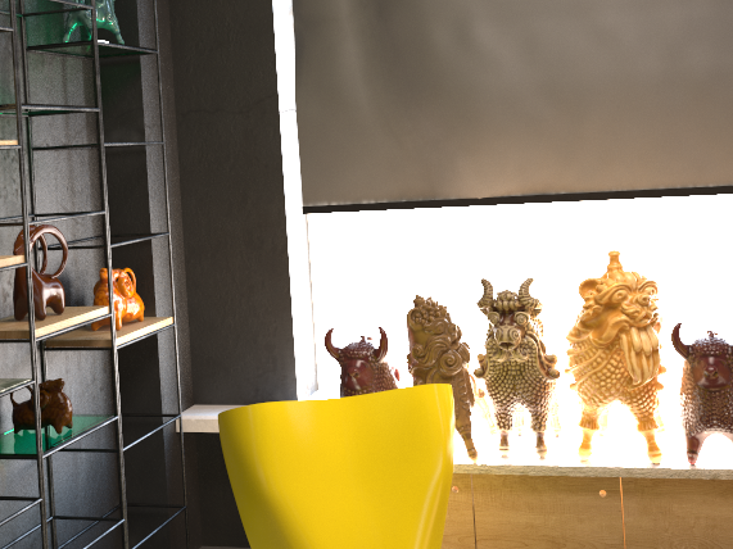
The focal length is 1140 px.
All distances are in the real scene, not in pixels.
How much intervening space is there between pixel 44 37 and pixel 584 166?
6.46ft

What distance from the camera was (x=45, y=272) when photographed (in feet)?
12.6

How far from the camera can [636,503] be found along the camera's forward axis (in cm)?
360

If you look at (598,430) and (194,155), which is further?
(194,155)

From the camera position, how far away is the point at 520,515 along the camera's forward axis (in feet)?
12.1

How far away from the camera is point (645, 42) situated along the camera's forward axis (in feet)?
13.1

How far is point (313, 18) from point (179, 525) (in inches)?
78.9

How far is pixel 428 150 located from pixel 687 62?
0.97 metres

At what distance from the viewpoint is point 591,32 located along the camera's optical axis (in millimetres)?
4046

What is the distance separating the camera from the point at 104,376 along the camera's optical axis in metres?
4.24

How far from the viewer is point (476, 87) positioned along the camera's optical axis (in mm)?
4135

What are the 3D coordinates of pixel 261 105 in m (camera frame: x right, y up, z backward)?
(-0.41, 0.66, -4.37)

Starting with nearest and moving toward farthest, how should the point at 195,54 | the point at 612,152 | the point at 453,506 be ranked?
the point at 453,506, the point at 612,152, the point at 195,54

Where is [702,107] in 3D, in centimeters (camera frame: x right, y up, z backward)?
(117, 59, -398)

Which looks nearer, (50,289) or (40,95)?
(50,289)

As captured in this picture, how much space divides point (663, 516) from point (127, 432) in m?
1.95

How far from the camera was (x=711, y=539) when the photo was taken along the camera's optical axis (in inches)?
140

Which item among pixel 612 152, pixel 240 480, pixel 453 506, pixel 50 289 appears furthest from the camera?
pixel 612 152

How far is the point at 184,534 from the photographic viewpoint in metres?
4.48

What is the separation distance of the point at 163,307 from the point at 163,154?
0.59 metres

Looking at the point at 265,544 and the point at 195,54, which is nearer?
the point at 265,544

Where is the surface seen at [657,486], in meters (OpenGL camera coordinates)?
(0.88, -0.63, -3.58)

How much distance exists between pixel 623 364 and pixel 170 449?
1.79 metres
